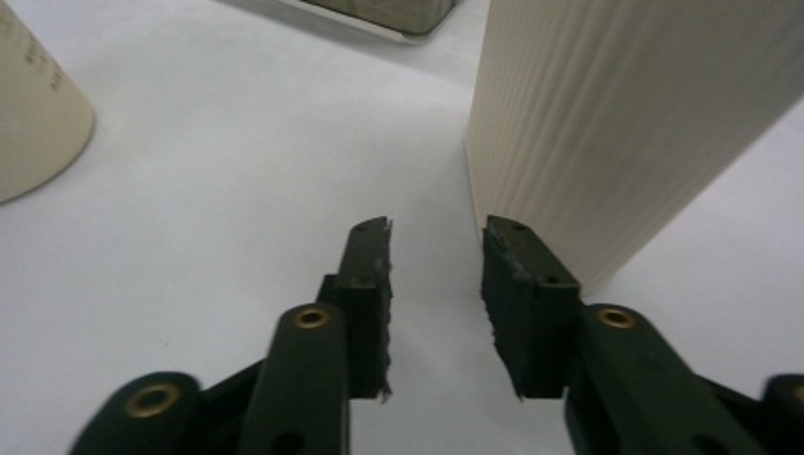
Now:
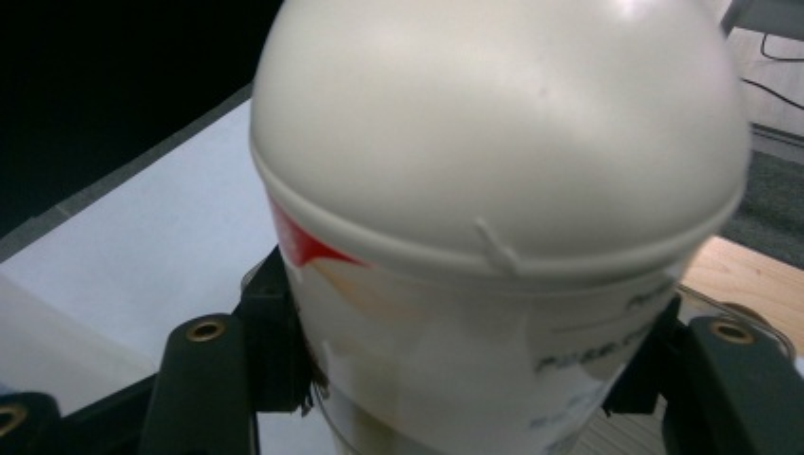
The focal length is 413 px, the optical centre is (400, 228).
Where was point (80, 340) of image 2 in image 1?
out of view
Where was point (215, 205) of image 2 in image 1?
out of view
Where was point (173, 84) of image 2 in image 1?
out of view
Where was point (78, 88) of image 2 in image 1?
out of view
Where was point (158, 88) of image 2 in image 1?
out of view
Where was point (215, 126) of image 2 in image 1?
out of view
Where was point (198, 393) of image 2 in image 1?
on the gripper
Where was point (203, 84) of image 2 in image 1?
out of view
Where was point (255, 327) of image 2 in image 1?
on the gripper
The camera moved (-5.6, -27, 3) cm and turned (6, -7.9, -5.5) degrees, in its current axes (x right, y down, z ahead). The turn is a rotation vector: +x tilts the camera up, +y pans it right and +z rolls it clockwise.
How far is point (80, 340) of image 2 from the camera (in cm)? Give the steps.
Same point in image 1: out of view, so can't triangulate
Estimated depth ~ 23.4 cm
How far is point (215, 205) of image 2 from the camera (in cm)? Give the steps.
Same point in image 1: out of view, so can't triangulate
Estimated depth ~ 39.2 cm
